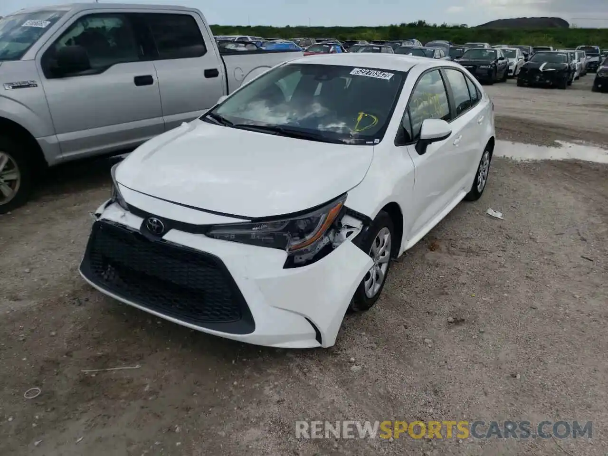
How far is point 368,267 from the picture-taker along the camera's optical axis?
2.96m

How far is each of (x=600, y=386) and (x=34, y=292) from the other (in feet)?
12.5

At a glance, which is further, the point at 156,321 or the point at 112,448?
the point at 156,321

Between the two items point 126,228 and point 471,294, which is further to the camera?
point 471,294

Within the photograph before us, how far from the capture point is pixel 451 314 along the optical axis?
11.6 feet

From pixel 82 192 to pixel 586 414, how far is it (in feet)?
17.1

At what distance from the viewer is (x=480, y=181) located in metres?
5.70

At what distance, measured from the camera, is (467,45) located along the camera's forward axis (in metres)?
36.7

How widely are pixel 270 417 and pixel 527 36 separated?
68462mm

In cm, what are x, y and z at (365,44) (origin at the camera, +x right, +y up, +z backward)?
(292, 861, -2303)

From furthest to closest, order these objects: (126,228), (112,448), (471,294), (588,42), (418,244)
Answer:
(588,42), (418,244), (471,294), (126,228), (112,448)

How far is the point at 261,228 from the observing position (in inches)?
103

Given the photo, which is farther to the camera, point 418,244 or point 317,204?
point 418,244

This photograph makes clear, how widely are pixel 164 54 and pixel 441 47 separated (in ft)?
83.1

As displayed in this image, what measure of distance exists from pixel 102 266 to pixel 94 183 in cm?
326

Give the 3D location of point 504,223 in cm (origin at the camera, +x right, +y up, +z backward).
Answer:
(213, 5, -520)

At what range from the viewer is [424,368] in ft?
9.72

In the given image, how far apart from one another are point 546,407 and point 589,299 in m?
1.47

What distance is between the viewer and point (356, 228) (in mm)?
2910

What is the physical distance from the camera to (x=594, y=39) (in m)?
57.3

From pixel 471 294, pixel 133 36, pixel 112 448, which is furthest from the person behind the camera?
pixel 133 36

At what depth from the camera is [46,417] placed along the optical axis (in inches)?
97.8

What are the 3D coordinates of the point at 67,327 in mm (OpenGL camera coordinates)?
(-1538, -646, -3180)
